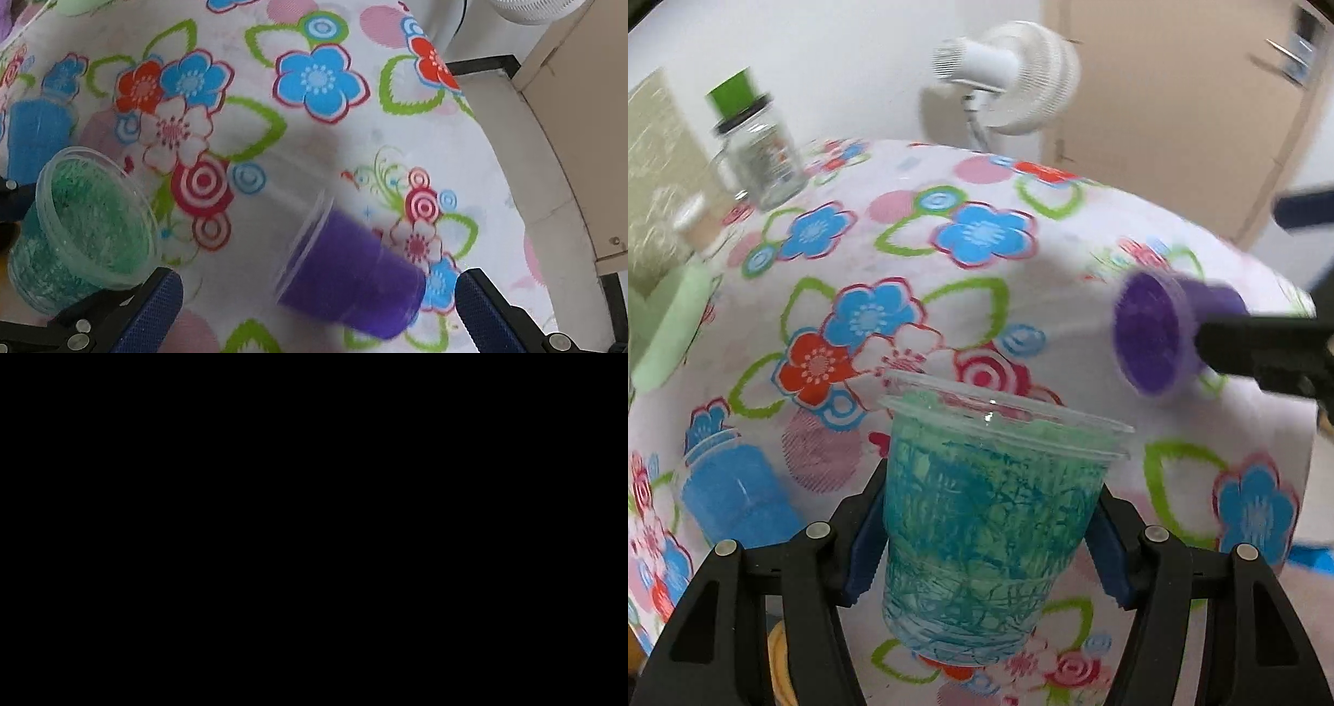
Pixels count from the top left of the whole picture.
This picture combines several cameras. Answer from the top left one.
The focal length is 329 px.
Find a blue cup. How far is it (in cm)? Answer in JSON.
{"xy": [38, 138], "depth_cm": 19.5}
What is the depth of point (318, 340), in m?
0.20
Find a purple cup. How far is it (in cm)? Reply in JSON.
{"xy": [353, 282], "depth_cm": 15.8}
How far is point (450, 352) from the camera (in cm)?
19.8
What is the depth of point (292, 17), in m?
0.30
